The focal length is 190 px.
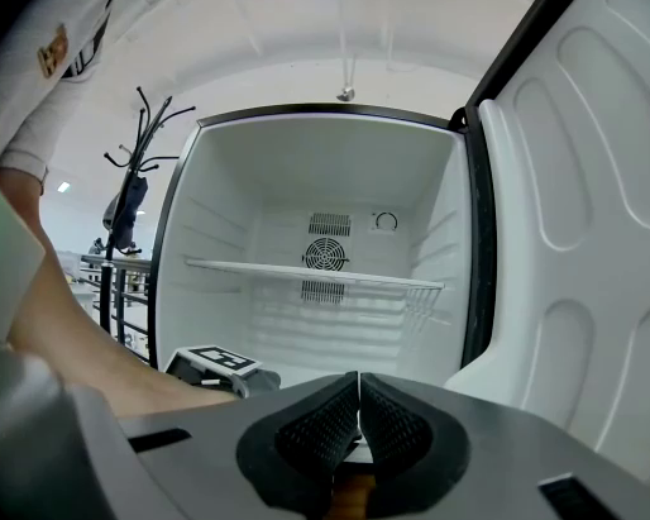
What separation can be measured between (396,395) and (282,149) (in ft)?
1.144

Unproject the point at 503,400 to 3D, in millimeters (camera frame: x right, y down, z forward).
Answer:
(118, 95, 75)

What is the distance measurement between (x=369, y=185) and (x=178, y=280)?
359 millimetres

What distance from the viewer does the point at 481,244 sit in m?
0.137

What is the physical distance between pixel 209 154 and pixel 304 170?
0.164m

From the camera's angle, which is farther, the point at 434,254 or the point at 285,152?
the point at 285,152

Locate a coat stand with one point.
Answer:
[137,157]

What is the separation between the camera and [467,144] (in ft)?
0.612

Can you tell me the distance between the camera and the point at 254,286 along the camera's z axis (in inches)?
16.96

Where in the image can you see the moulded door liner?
(607, 204)

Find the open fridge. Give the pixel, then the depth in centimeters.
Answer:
(319,306), 39.5 centimeters

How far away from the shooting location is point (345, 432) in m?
0.081

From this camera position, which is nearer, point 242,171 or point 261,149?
point 261,149

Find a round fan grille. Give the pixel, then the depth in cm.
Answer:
(324,252), 41.8 cm

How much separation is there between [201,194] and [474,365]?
1.318ft

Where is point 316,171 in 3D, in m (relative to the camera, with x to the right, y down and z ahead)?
(-0.018, -0.161, 0.340)

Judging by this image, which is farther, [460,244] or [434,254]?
[434,254]

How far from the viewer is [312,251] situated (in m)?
0.423

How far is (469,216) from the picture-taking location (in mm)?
173

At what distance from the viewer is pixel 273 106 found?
0.248 meters

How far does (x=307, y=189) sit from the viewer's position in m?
0.396
